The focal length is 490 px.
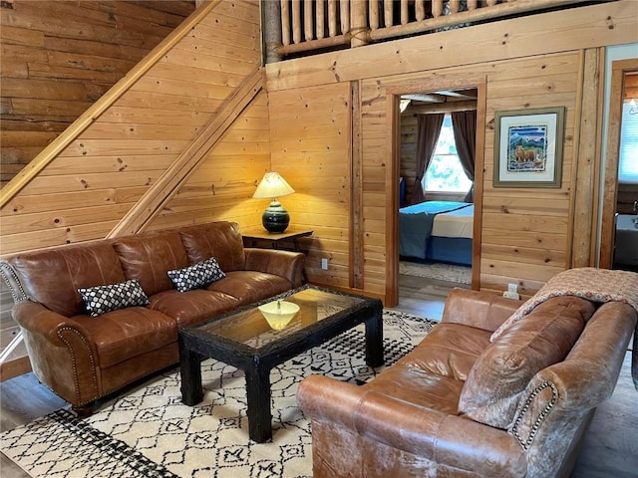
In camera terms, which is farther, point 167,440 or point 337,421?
point 167,440

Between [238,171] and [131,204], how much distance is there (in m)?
1.21

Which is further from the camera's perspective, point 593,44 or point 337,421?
point 593,44

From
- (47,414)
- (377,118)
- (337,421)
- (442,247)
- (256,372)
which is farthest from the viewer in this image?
(442,247)

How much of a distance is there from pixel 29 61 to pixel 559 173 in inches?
178

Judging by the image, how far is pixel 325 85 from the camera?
4793 millimetres

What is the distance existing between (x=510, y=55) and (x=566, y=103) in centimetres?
57

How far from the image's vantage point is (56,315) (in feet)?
9.29

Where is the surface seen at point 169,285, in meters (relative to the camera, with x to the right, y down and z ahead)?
(-1.19, 0.37, 3.88)

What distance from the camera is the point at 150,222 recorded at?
4223 mm

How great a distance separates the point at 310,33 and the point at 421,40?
1.31 m

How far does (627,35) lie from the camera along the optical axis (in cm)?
328

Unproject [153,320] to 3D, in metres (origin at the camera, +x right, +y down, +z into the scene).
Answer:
(-1.09, 0.53, 3.18)

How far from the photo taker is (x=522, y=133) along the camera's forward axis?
3.78m

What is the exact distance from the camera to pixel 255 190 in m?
5.08

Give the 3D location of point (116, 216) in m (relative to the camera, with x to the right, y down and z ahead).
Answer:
(-1.67, -0.18, 4.00)

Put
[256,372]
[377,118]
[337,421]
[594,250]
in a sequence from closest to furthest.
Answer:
[337,421] < [256,372] < [594,250] < [377,118]

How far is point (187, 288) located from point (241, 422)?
1411mm

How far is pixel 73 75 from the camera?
457 cm

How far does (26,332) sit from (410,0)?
13.9 feet

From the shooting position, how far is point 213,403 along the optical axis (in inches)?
116

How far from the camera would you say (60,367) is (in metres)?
2.83

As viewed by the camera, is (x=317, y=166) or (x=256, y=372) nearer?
(x=256, y=372)
